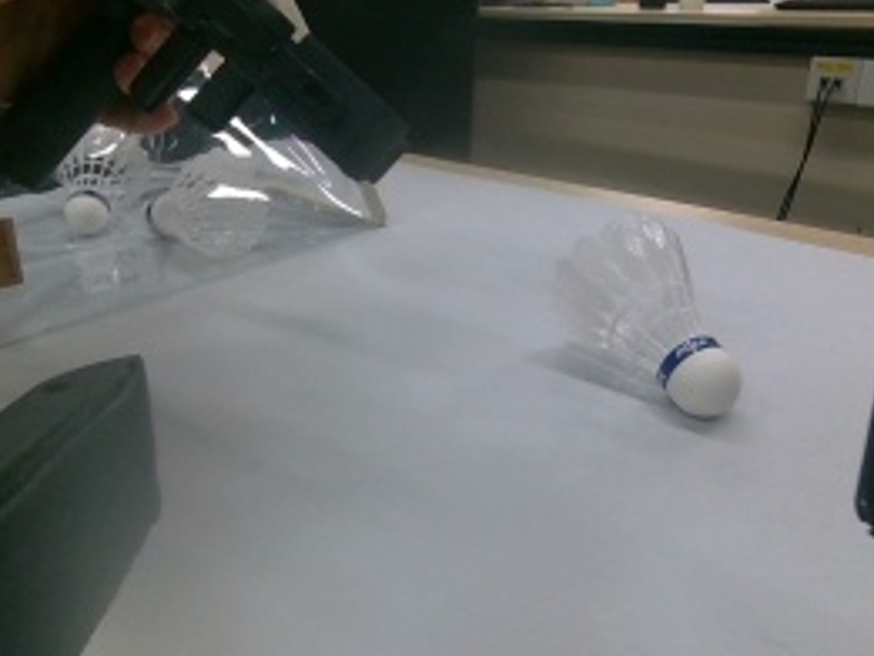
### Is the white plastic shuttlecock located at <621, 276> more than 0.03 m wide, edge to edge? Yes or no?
Yes

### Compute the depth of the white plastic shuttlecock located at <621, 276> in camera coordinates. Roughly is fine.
Approx. 11 in

